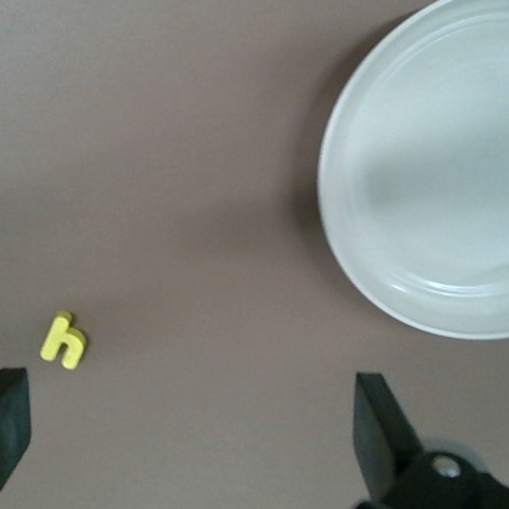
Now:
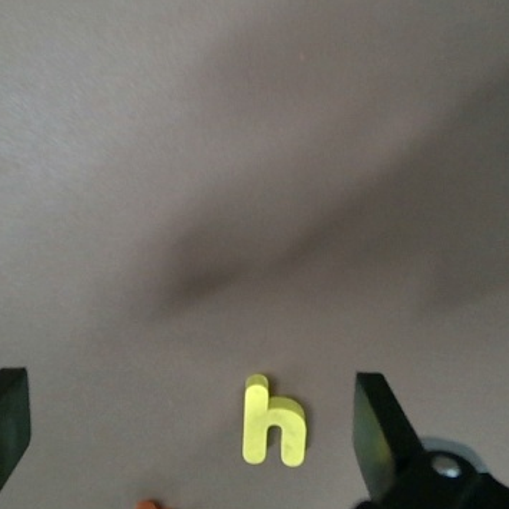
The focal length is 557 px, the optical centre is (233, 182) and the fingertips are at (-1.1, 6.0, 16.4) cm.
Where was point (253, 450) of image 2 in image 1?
[47, 352]
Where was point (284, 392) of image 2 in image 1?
[78, 325]
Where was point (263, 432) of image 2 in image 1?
[57, 344]
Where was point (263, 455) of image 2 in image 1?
[52, 357]
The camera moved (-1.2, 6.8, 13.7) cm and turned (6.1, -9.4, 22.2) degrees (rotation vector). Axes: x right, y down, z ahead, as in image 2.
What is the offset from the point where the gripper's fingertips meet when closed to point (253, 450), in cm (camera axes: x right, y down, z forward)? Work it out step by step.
Match in image 1: (47, 352)
Lens distortion: small
Without the rotation = (47, 352) rotated by (-6.1, 9.4, -22.2) degrees = (225, 454)
Shift in x = 225 - 253 = -28 px
Pixels from centre = 225 - 233 = -8 px
Depth = (focal length * move right - pixels from centre * move ahead) / shift = (557 * (-1.2) - (-8) * 13.7) / (-28) = (-668.4 - (-109.6)) / (-28) = -558.8 / (-28) = 20.0 cm
Right of the camera = (x - centre x) * depth / focal length = (253 - 233) * 20.0 / 557 = 0.7 cm
Down from the camera = (y - centre y) * depth / focal length = (450 - 182) * 20.0 / 557 = 9.6 cm
Offset = (right, down, depth) - fingertips = (0.7, 9.6, 20.0) - (-1.1, 6.0, 16.4) = (1.8, 3.6, 3.6) cm
Between the fingers? no
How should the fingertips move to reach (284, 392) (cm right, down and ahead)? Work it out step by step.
Match in image 1: (78, 325)
Lens distortion: small
Without the rotation = (78, 325) rotated by (-6.1, 9.4, -22.2) degrees = (244, 417)
Shift in x = 244 - 284 = -40 px
Pixels from centre = 244 - 233 = 11 px
Depth = (focal length * move right - pixels from centre * move ahead) / shift = (557 * (-1.2) - 11 * 13.7) / (-40) = (-668.4 - 150.7) / (-40) = -819.1 / (-40) = 20.5 cm
Right of the camera = (x - centre x) * depth / focal length = (284 - 233) * 20.5 / 557 = 1.9 cm
Down from the camera = (y - centre y) * depth / focal length = (392 - 182) * 20.5 / 557 = 7.7 cm
Offset = (right, down, depth) - fingertips = (1.9, 7.7, 20.5) - (-1.1, 6.0, 16.4) = (3.0, 1.7, 4.1) cm
Between the fingers? no
